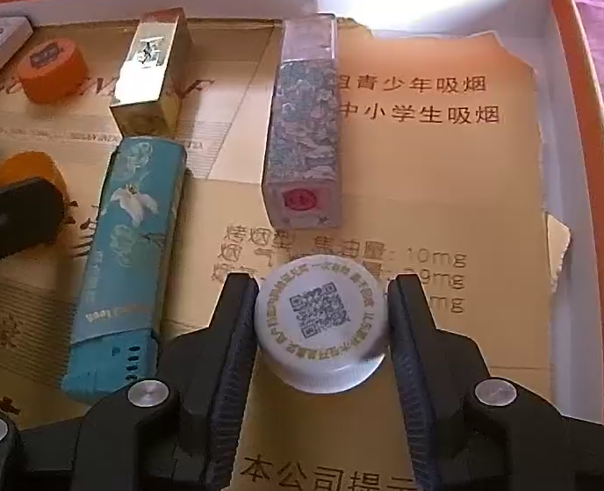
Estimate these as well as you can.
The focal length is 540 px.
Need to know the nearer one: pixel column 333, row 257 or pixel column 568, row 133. Should be pixel column 333, row 257.
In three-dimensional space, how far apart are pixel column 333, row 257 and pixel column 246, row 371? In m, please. Roughly 0.033 meters.
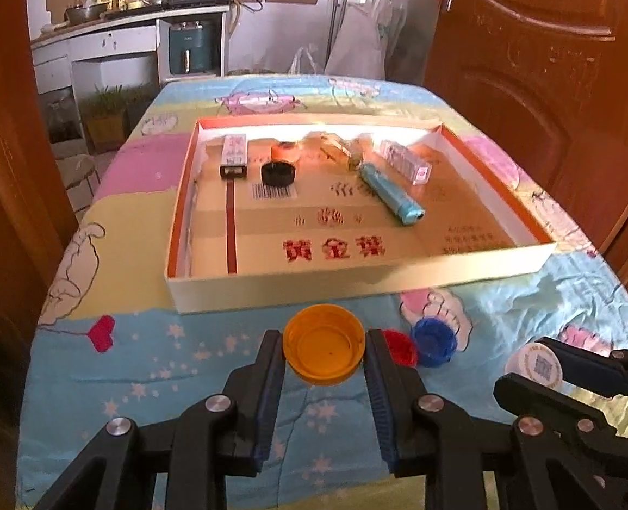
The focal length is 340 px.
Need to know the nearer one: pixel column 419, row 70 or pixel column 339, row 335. Should be pixel column 339, row 335.
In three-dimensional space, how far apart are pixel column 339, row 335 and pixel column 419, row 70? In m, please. Roughly 1.636 meters.
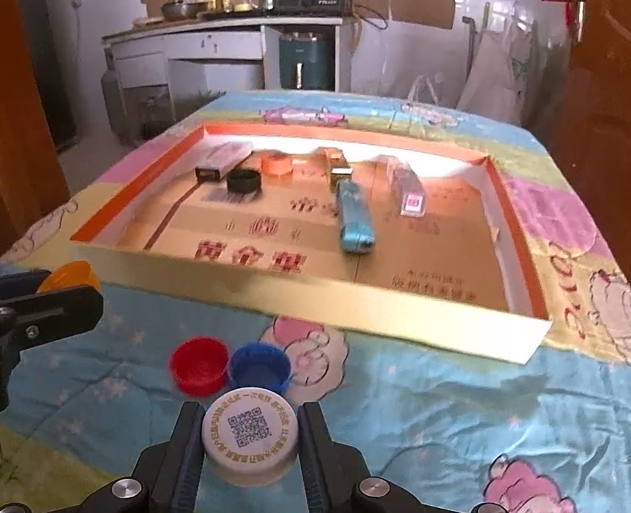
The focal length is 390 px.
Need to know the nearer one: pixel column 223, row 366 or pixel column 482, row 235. Should be pixel column 223, row 366.
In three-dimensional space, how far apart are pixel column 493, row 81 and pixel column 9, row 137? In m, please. Roughly 1.468 meters.
